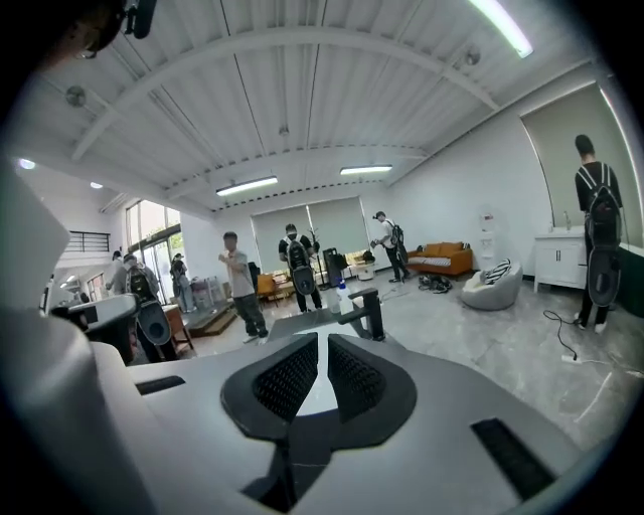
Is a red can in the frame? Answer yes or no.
No.

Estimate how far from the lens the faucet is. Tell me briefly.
The camera is 0.49m from the faucet.

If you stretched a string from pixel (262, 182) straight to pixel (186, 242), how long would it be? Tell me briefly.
Approximately 3.46m.

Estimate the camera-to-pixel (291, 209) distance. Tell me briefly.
Somewhere near 4.40m.

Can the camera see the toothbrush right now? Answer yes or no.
No.

